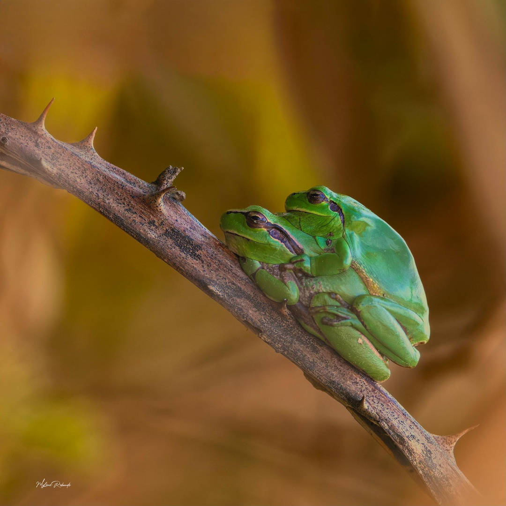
What's the z-distance of the green tree frog @ (313, 288) from the camera in inches? Round it. Number only.
5
